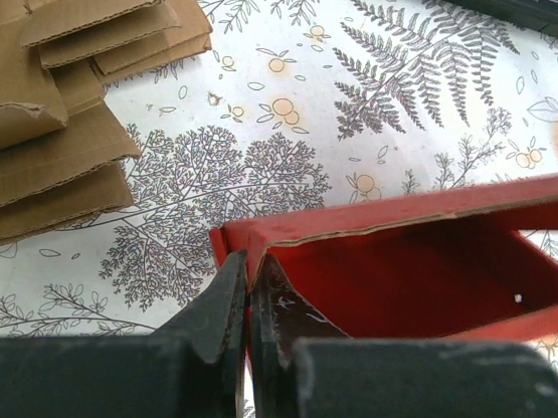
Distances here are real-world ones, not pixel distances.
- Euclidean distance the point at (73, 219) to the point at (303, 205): 109 mm
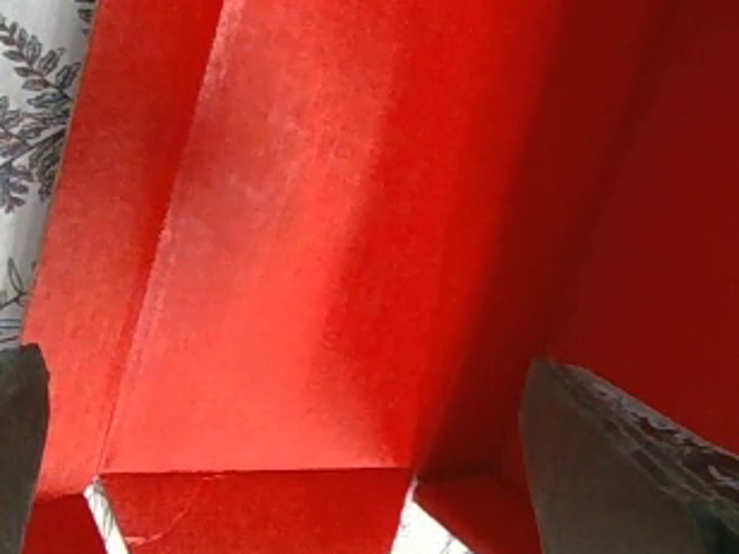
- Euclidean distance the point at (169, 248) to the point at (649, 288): 101 mm
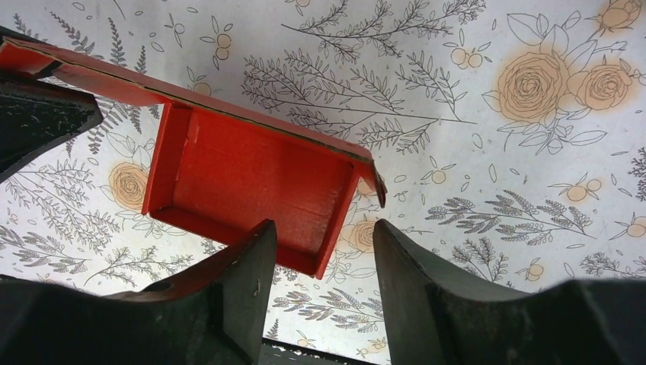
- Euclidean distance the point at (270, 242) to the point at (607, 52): 219 mm
